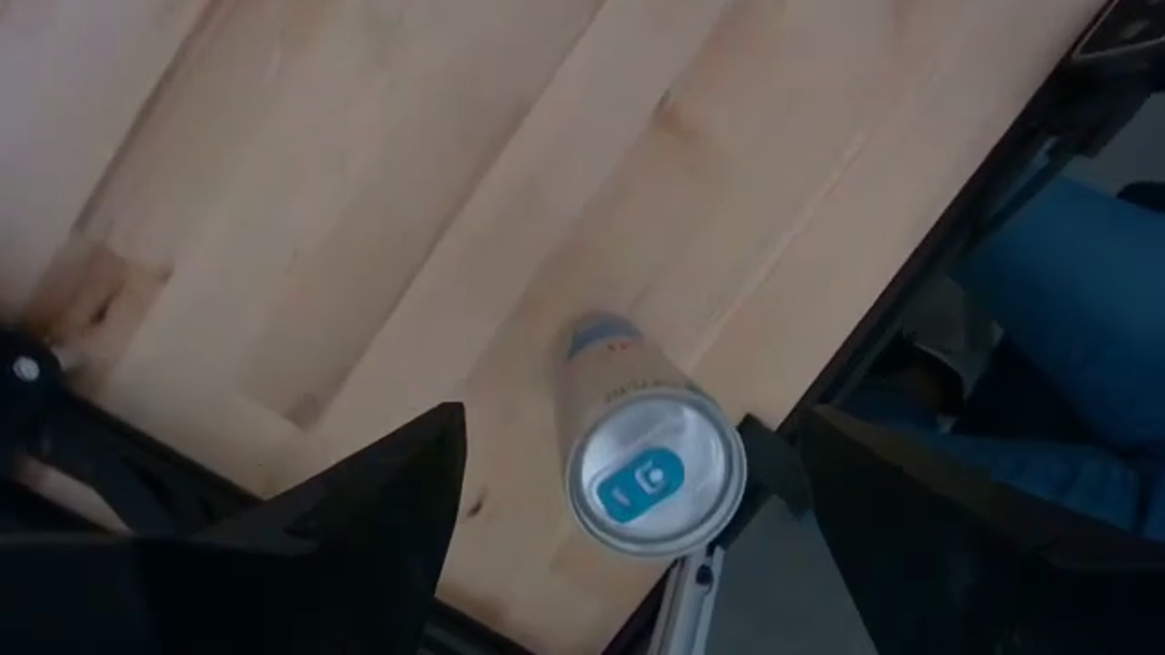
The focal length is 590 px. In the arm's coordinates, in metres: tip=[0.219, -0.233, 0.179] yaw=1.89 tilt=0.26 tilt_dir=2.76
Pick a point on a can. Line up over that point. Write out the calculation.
Can: pixel (652, 448)
Going straight down, the gripper lands at: (546, 315)
Gap right in the image ~ 0.018 m
Gap up in the image ~ -0.023 m
Image right, in the arm's axes = (cos(yaw), sin(yaw)) = (cos(1.89), sin(1.89)) = (-0.314, 0.949)
Image up, in the arm's axes = (-sin(yaw), cos(yaw)) = (-0.949, -0.314)
Move = gap right * image right + gap up * image up = 0.018 * (-0.314, 0.949) + (-0.023) * (-0.949, -0.314) = (0.016, 0.024) m
Target = tip + move = (0.219, -0.233) + (0.016, 0.024) = (0.235, -0.209) m
Distance to move = sqrt(0.016**2 + 0.024**2) = 0.029 m
Already lined up (within 0.02 m)? 0.029 >= 0.02, so no
